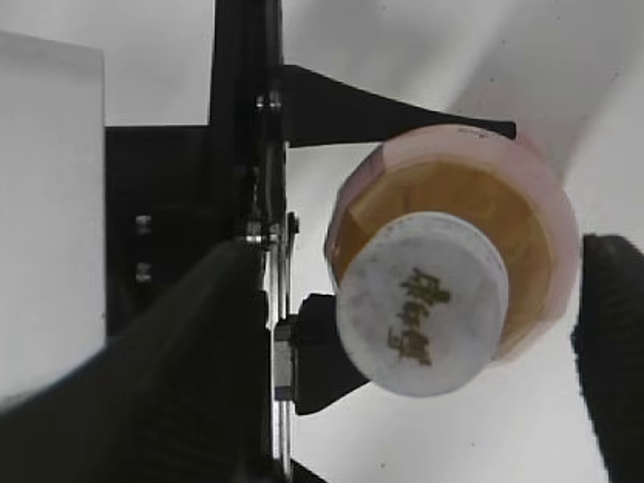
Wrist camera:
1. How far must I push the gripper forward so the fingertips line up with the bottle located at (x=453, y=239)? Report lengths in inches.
0.5 in.
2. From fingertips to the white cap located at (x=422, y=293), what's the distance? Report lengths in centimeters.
0.8 cm.
